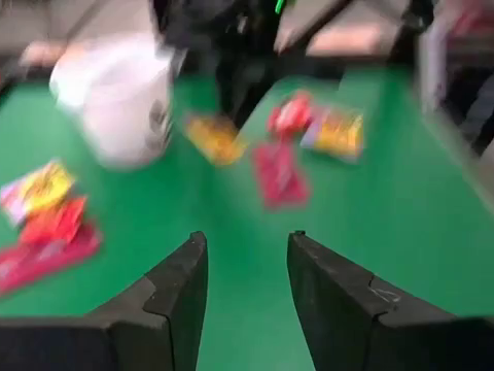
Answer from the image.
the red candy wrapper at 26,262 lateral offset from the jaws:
left: 21.2cm
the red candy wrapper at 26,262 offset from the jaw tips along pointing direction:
20.3cm
